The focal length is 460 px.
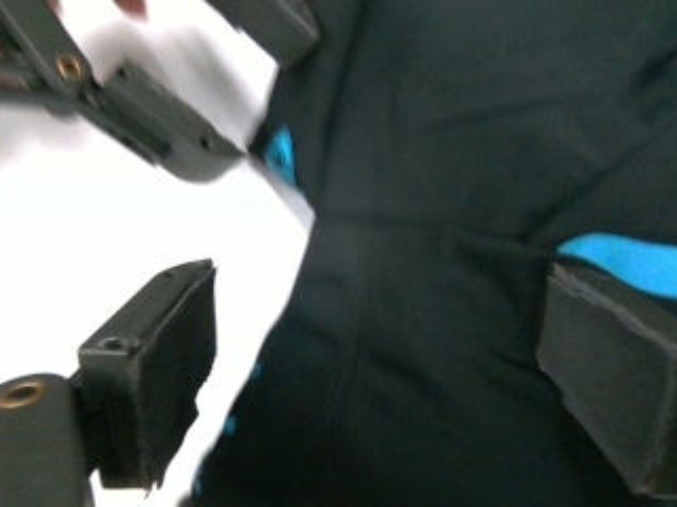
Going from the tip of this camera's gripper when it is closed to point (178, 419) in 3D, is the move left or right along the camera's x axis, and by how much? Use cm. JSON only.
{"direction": "left", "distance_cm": 3.4}

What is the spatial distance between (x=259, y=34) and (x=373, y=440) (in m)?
0.144

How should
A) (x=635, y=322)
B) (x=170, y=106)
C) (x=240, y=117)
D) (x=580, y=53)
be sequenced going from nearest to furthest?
(x=635, y=322), (x=170, y=106), (x=580, y=53), (x=240, y=117)

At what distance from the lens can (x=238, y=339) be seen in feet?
0.531

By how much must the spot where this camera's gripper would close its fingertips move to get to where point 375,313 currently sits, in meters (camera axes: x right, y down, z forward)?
(0.005, 0.013, 0.034)

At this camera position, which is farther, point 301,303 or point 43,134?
point 43,134

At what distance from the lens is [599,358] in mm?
75

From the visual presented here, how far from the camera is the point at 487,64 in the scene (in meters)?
0.157

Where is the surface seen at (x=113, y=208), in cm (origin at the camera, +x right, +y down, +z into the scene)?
(-9.6, -1.9, 19.3)

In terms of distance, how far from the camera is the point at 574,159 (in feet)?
0.450

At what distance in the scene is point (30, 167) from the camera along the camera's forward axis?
21.1 centimetres

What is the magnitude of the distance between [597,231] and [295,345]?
96 mm

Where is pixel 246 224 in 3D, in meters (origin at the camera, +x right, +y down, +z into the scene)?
(-0.036, -0.011, 0.178)

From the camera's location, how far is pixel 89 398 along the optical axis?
6.5 cm

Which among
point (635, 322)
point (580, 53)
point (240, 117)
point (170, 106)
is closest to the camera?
point (635, 322)

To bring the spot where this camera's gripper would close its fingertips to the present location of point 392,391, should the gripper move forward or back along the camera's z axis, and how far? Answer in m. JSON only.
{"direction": "forward", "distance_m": 0.024}

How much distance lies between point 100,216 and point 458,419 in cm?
16.1

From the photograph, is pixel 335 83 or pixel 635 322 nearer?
pixel 635 322

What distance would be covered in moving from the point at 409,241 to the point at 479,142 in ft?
0.127

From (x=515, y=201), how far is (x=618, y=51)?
0.063 m

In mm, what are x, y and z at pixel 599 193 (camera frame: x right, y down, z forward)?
(76, -17, 134)

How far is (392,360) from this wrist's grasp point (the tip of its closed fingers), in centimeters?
4.1

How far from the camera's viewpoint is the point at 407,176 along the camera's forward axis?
15.2 centimetres

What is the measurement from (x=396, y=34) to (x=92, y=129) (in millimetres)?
145

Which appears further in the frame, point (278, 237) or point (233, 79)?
point (233, 79)

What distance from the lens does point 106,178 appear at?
0.200 m

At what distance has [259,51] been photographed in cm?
21.0
